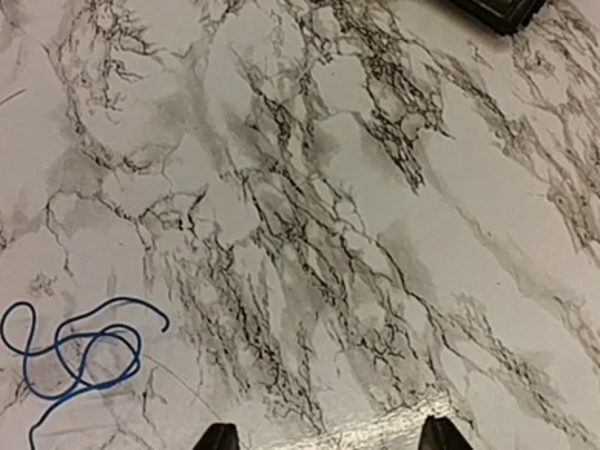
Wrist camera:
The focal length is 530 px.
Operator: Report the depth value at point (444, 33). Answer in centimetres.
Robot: 41.5 centimetres or so.
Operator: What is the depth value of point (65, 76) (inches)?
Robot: I'd say 13.9 inches.
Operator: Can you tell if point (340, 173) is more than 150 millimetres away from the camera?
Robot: yep
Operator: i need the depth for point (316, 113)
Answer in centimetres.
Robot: It's 35.8 centimetres away.
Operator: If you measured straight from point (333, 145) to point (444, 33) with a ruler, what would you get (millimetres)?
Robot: roughly 161 millimetres
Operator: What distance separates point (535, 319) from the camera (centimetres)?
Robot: It's about 30.3 centimetres away.
